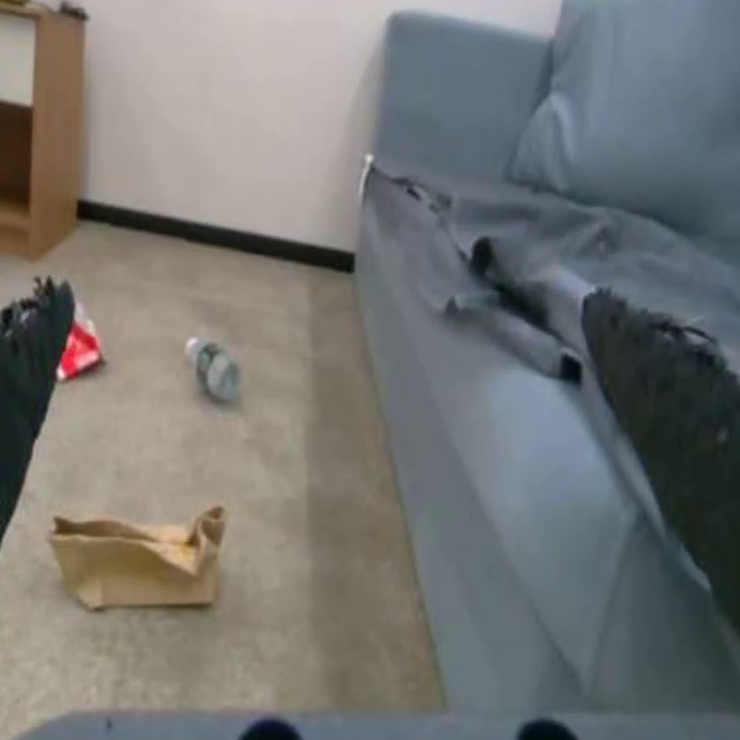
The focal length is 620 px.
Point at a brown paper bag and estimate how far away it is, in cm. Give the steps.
Location: (117, 564)
Endpoints: (59, 565), (217, 555)
Size in pixels = √((217 - 59)² + (565 - 555)²) = 158 px
Actual size ≈ 16.6 cm
Distance = focal length · actual size / size in pixels = 620 · 16.6 / 158 = 65.1 cm
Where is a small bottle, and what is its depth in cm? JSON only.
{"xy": [215, 365], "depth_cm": 106.0}
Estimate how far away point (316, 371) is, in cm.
126.9
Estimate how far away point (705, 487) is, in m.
0.091
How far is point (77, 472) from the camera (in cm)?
85.2
